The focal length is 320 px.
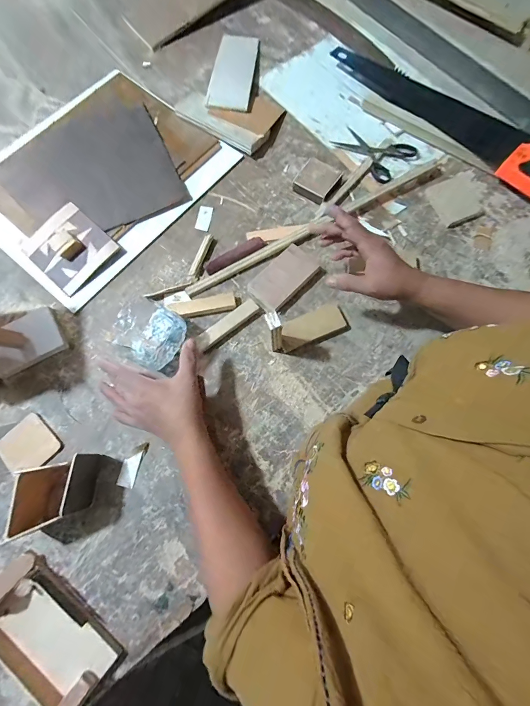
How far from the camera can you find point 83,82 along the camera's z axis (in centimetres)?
62.9

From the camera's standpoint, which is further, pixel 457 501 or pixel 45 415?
pixel 45 415

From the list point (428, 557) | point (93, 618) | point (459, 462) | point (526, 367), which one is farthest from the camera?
point (93, 618)

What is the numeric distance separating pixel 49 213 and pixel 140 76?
13.94 inches

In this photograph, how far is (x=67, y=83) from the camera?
0.63 metres

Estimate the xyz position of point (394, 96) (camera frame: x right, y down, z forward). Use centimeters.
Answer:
(24.5, -48.5, 59.7)

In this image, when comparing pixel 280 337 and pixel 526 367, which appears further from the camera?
pixel 280 337

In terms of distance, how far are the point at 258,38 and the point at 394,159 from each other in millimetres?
398

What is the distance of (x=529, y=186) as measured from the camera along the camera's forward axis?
0.51 metres

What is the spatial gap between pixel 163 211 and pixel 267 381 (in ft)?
1.12

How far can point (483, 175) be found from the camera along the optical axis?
0.56 metres

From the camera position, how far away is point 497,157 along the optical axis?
23.24 inches

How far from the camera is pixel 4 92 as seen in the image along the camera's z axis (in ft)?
2.00

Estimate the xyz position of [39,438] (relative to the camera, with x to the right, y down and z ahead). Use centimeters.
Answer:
(-31.3, 11.8, 43.9)

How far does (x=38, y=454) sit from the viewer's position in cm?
42.9

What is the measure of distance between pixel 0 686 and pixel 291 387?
0.49 meters

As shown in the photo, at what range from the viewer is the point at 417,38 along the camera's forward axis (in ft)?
2.06

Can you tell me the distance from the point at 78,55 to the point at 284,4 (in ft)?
1.45

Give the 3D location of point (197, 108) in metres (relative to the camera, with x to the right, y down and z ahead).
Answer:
(-0.124, -0.452, 0.582)

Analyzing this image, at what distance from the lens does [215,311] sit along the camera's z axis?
19.14 inches

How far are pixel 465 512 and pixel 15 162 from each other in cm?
77.2

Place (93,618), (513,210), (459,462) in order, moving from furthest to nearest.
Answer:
1. (513,210)
2. (93,618)
3. (459,462)

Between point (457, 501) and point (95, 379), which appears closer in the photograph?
point (457, 501)
